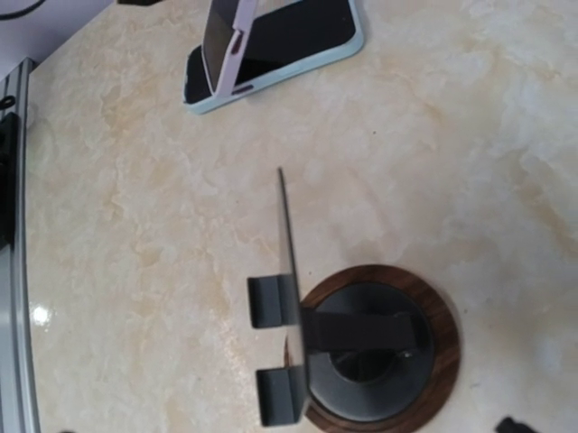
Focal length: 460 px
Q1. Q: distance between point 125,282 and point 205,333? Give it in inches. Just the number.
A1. 3.4

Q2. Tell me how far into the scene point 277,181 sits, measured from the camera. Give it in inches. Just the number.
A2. 12.0

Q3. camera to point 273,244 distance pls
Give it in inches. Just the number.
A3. 11.3

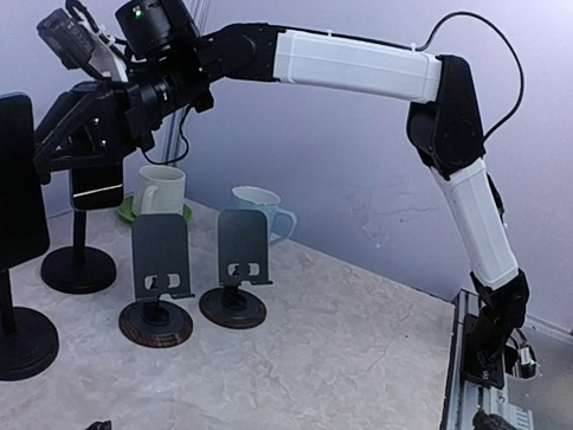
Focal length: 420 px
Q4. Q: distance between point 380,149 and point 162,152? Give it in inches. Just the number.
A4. 20.3

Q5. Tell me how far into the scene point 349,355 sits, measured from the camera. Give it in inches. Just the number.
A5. 20.8

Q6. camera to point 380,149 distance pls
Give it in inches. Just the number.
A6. 32.0

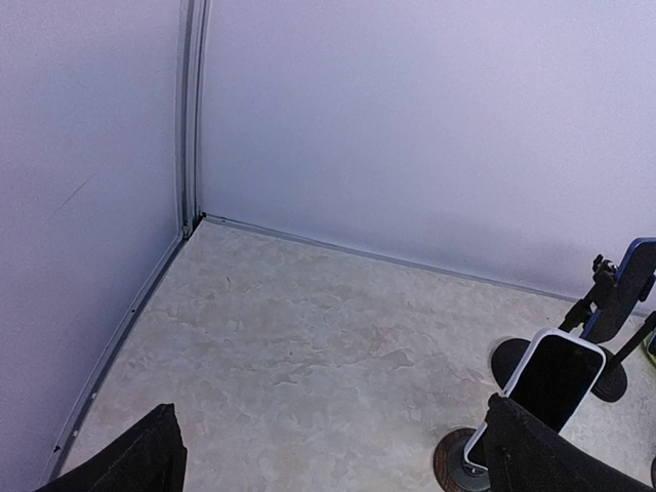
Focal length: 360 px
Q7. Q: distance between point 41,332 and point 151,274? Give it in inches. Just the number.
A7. 9.6

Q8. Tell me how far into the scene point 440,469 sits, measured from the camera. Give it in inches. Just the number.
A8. 12.8

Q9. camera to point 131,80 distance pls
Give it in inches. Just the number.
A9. 13.3

